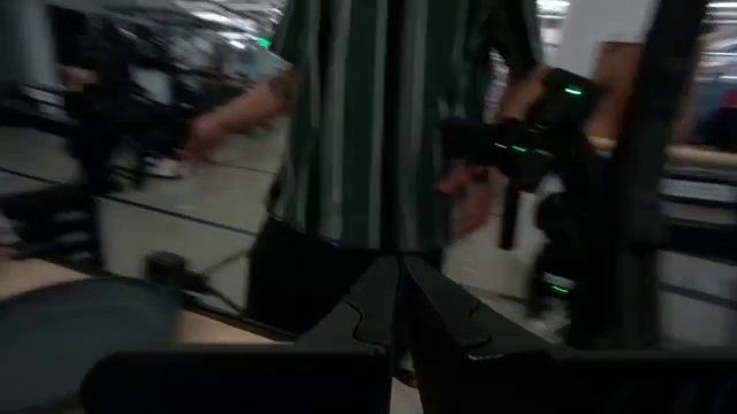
Input: Tell me how far into the scene the spot at pixel 587,22 sits, measured from the camera. Use cm. Reply in plain English.
Output: Roughly 264.2 centimeters from the viewpoint.
Input: Along the viewing direction, how far away is the spot at pixel 75,276, in cm? Reply in plain English.
Output: 48.4 centimeters.
Input: please estimate depth for the spot at pixel 217,243
Use cm. Reply in plain English.
Output: 271.4 centimeters from the camera.
Input: Could you estimate how far the spot at pixel 456,317 is from the camera, in cm? Reply in plain English.
Output: About 6.9 centimeters from the camera.
Input: What's the depth of the spot at pixel 181,43 in this frame, in cm? Reply in plain English.
Output: Roughly 345.5 centimeters from the viewpoint.
Input: Compute the norm of the vector from the spot at pixel 587,22 to the spot at pixel 75,276. Use cm. Reply in plain English.
Output: 323.9 centimeters
Input: Need depth of the spot at pixel 197,293 from the camera. Use cm. Reply in plain English.
Output: It's about 45.1 centimeters away.
Input: The spot at pixel 228,327 and the spot at pixel 456,317: distance, in cm? Reply in plain English.
Output: The distance is about 40.6 centimeters.
